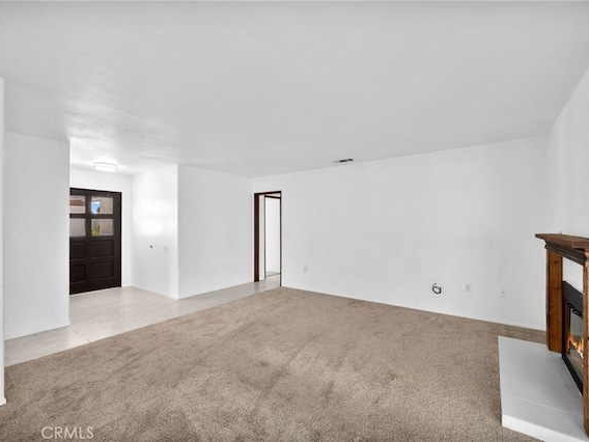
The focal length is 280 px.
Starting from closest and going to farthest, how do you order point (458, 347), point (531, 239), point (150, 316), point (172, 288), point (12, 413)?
point (12, 413)
point (458, 347)
point (531, 239)
point (150, 316)
point (172, 288)

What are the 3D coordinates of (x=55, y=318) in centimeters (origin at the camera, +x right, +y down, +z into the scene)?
(-308, 125, 373)

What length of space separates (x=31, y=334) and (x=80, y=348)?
1.01m

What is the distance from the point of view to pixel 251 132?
336 centimetres

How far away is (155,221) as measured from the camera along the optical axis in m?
5.58

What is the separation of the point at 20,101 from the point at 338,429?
374 cm

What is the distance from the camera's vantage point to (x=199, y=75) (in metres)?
2.08

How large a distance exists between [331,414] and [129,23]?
2.72m

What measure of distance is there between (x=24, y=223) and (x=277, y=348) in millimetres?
3426

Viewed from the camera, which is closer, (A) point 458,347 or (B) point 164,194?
(A) point 458,347

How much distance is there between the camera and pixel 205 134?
3.43 metres

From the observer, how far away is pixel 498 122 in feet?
9.78

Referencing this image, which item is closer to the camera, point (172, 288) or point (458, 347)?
point (458, 347)

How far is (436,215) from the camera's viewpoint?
4167 mm

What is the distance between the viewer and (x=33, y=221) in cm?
361

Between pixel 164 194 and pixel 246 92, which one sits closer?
pixel 246 92

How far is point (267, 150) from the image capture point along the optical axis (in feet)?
13.6

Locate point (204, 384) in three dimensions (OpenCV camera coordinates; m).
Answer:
(-0.74, 1.35, 2.34)

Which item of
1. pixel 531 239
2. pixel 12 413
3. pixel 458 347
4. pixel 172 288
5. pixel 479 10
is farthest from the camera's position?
pixel 172 288

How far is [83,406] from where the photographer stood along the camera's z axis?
2087mm

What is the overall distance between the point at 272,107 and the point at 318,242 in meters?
3.27

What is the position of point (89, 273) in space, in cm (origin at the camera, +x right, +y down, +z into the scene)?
(-408, 105, 574)

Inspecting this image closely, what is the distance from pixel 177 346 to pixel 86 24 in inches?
113
